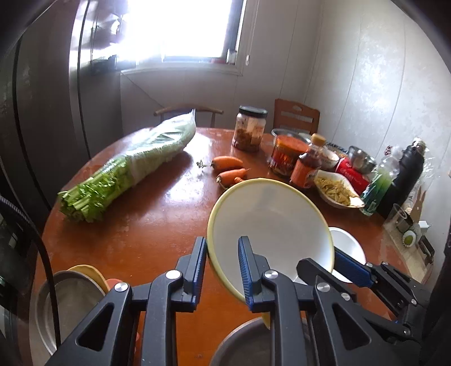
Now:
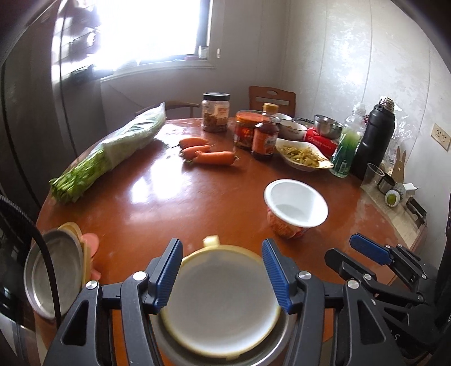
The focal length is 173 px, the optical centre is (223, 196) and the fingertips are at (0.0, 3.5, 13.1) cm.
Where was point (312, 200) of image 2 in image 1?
[351, 249]
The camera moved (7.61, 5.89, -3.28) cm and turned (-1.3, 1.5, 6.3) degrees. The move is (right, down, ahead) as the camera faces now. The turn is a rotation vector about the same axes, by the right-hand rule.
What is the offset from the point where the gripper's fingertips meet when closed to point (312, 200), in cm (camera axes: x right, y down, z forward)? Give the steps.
Match in image 1: (351, 249)
Lens distortion: too large to triangulate
Estimated depth: about 28.4 cm
Right of the camera: about 15.9 cm
Down from the camera: about 0.6 cm
Offset = (right, down, depth) - fingertips = (15.9, 0.6, 28.4) - (0.0, 3.5, 13.1) = (15.9, -2.9, 15.3) cm
Between the fingers? no
